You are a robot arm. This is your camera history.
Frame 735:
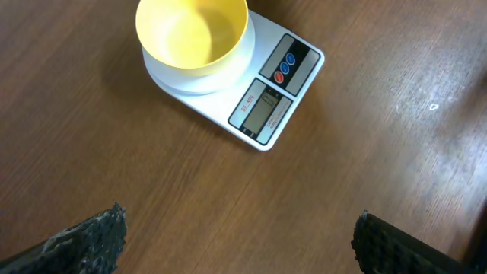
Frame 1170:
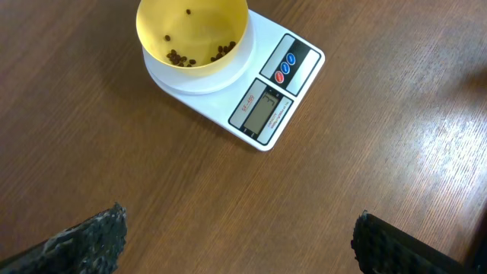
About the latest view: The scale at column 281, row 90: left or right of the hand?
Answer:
right
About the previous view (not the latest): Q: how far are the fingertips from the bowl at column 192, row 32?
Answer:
26.9cm
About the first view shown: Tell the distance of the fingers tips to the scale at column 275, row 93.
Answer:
23.2cm
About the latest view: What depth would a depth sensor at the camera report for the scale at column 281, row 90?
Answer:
30.8cm
